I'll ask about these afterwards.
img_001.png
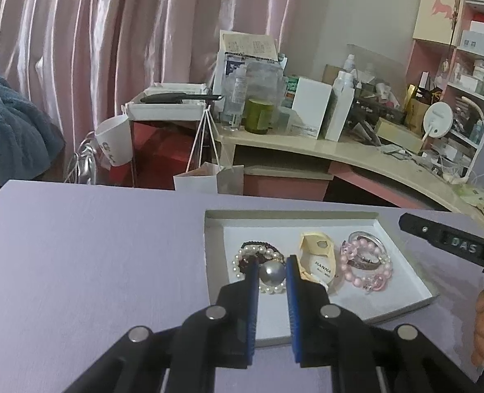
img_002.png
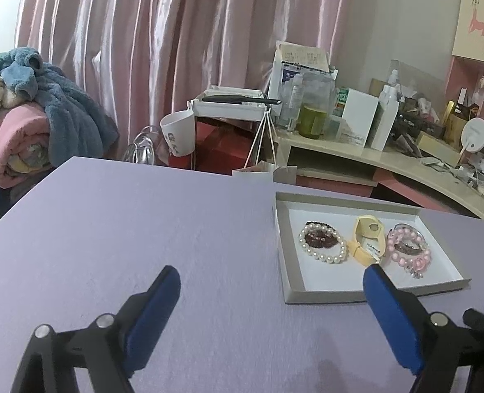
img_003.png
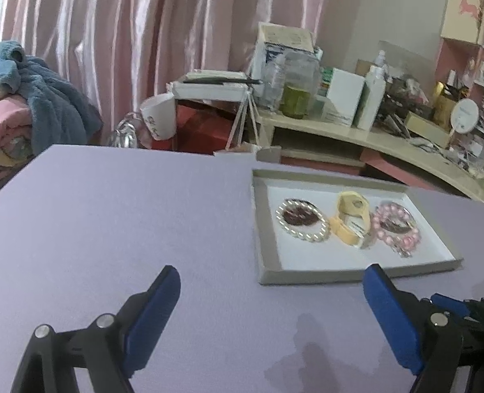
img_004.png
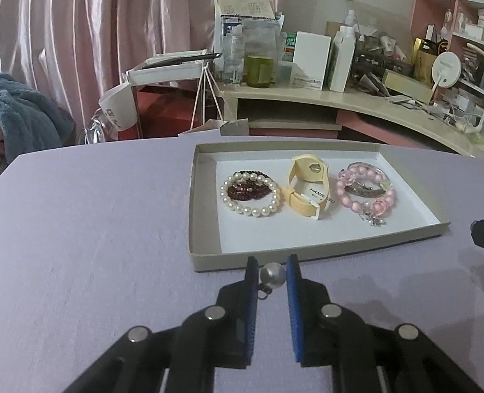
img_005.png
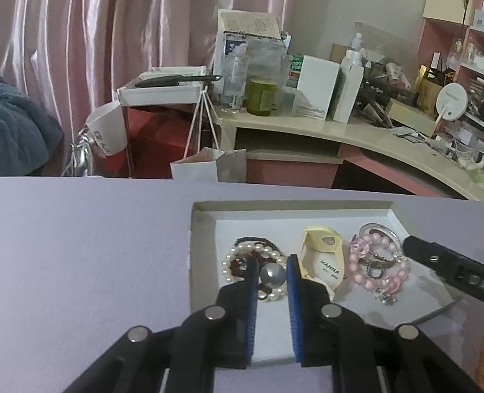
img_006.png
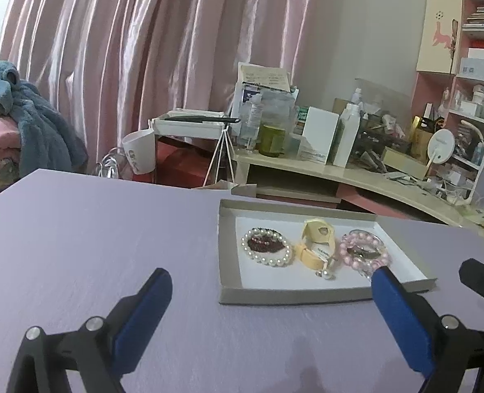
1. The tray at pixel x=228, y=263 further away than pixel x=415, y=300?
yes
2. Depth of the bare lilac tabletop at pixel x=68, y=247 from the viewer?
roughly 267mm
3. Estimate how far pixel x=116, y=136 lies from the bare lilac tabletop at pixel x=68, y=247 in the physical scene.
roughly 903mm
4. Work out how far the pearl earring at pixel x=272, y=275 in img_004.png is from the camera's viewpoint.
roughly 126mm
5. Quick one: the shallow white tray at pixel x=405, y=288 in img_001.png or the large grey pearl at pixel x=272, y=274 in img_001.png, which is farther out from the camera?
the shallow white tray
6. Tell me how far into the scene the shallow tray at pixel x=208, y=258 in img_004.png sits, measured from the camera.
roughly 206mm
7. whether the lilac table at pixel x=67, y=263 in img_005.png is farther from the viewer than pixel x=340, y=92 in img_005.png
no
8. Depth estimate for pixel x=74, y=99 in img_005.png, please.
roughly 797mm
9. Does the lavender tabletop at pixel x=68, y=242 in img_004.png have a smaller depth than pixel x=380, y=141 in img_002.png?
yes
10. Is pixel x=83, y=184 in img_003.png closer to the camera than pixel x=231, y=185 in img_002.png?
yes
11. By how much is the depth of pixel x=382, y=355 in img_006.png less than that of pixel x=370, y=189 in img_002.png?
635mm
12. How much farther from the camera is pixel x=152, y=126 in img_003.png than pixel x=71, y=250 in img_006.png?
353mm
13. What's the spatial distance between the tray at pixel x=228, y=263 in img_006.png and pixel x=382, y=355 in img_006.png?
roughly 204mm
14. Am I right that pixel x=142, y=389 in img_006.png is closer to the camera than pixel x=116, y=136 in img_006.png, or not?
yes
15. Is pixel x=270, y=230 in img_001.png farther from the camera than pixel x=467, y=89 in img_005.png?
no
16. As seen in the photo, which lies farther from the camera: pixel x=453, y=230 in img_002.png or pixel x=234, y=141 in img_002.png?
pixel x=234, y=141 in img_002.png
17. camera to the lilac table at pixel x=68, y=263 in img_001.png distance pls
roughly 258mm
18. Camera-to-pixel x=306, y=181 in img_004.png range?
roughly 325mm
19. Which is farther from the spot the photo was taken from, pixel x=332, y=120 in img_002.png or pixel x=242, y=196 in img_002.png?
pixel x=332, y=120 in img_002.png
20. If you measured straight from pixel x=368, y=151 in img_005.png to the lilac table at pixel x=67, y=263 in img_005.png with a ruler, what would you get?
roughly 787mm
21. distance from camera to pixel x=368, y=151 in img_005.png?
roughly 705mm
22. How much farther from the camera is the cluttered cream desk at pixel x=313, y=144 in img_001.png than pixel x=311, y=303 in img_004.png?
683mm
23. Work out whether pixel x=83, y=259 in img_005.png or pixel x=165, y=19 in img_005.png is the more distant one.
pixel x=165, y=19 in img_005.png
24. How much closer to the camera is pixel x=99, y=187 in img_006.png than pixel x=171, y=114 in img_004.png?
262mm
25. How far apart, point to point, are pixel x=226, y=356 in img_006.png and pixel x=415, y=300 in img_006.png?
roughly 168mm
